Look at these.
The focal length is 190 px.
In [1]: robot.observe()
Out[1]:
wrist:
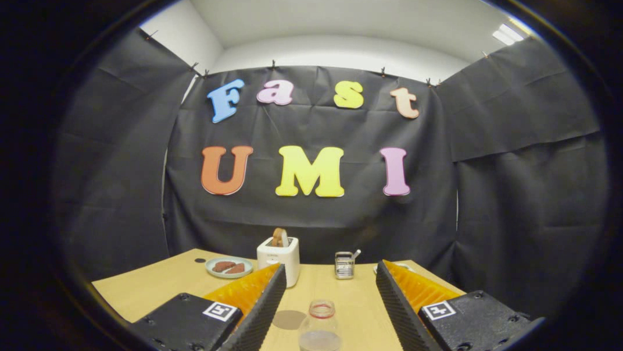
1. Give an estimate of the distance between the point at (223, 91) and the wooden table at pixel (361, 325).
~154.0 centimeters
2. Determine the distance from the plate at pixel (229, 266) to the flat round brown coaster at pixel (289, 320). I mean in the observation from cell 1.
Somewhere around 39.2 centimeters.
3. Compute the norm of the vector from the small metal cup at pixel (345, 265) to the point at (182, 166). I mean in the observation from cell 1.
They're about 106.5 centimeters apart.
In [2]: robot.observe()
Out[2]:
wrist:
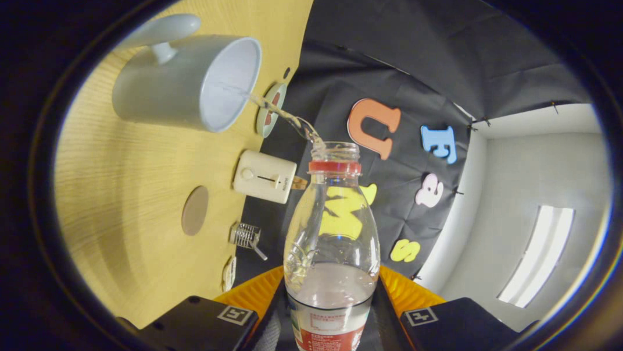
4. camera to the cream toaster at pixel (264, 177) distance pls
Maybe 47.5 centimeters.
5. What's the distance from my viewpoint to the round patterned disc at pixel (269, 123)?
It's 60.3 centimeters away.
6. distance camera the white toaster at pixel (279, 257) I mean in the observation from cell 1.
The camera is 52.4 centimeters from the white toaster at pixel (279, 257).
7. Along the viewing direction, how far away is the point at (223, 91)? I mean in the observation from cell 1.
I'd estimate 111.0 centimeters.
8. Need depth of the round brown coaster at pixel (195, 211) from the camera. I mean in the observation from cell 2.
Approximately 29.6 centimeters.
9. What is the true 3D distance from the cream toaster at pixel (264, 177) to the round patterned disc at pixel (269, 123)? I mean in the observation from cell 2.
Just about 24.1 centimeters.
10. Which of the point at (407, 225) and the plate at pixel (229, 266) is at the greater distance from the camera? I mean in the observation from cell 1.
The point at (407, 225) sits farther back.
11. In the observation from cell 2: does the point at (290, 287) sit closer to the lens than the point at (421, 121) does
Yes.
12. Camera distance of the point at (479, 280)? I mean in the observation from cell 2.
Approximately 100.8 centimeters.
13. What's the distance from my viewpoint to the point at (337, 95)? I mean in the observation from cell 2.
I'd estimate 83.6 centimeters.
